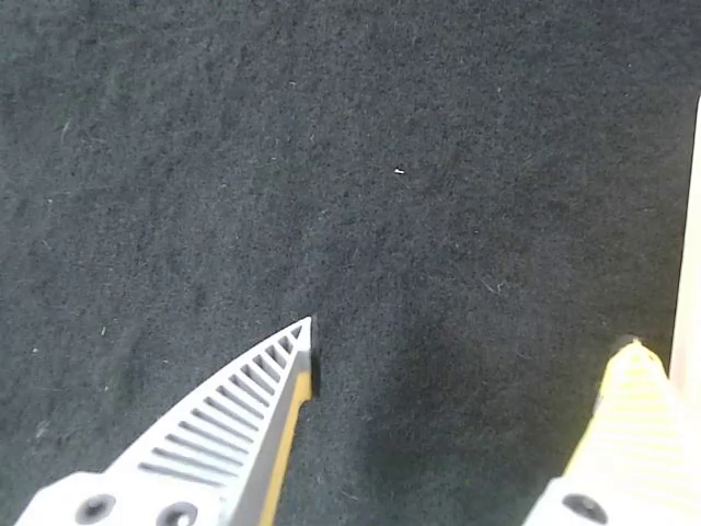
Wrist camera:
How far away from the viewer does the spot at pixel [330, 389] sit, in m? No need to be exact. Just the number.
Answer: 0.15
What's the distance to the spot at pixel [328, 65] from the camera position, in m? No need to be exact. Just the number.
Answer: 0.18
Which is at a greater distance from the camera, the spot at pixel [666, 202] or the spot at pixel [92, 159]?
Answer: spot at pixel [92, 159]
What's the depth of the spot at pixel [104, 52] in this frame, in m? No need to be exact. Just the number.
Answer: 0.20
